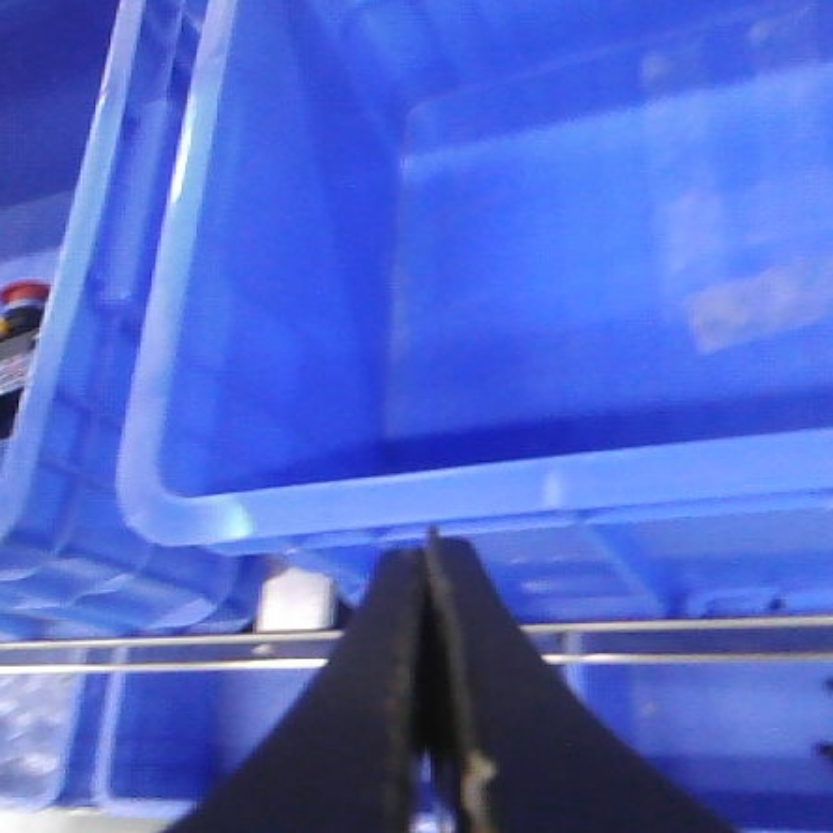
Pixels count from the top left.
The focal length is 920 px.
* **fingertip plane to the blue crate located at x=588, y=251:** 35.5 cm
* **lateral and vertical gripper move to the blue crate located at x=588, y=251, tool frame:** 8.4 cm to the right, then 3.9 cm down
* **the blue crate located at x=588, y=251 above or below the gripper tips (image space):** above
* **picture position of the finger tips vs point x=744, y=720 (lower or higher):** higher
